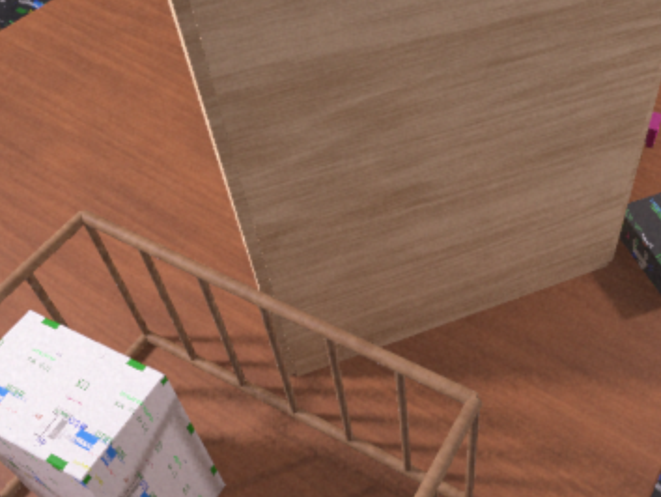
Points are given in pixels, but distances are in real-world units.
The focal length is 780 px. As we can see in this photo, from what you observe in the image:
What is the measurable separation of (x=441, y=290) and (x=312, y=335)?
10.2cm

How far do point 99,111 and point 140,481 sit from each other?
48.0cm

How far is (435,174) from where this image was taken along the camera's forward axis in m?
0.490

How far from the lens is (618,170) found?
54.9 cm

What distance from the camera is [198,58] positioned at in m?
0.381

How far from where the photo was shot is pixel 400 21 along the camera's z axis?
15.46 inches

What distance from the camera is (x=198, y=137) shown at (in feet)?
2.622

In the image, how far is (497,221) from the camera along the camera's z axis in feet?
1.798

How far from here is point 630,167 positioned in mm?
549

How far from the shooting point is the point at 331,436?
57.6cm

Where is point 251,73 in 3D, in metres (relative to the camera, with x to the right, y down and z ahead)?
(-0.039, -0.087, 0.391)

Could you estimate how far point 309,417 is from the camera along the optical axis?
23.00 inches

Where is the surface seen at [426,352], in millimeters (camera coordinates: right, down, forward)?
(76, 82, 617)

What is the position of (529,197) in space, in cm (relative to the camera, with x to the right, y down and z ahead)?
(14.1, -3.6, 53.8)
